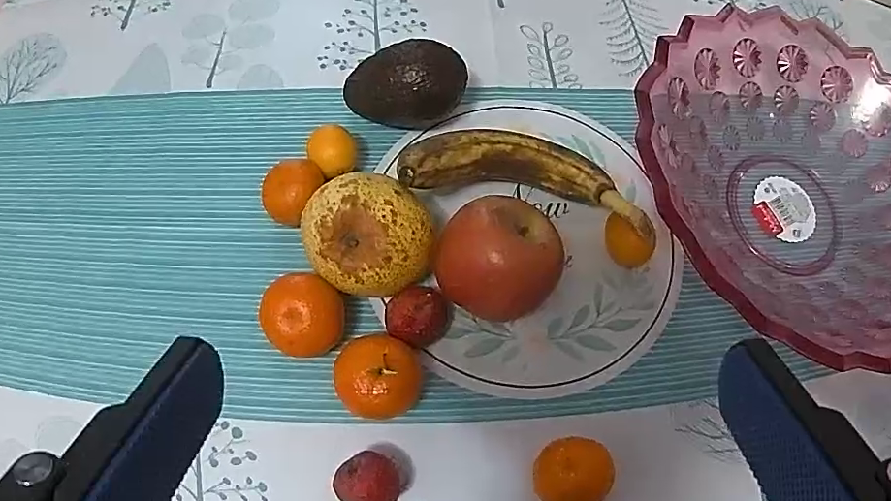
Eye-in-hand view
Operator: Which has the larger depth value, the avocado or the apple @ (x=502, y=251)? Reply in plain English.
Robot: Probably the avocado.
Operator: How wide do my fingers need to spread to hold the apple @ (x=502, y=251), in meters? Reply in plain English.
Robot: Looks like 0.066 m.
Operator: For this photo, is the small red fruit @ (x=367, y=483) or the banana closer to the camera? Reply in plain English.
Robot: The small red fruit is in front.
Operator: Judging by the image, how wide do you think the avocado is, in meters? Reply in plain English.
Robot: Approximately 0.078 m.
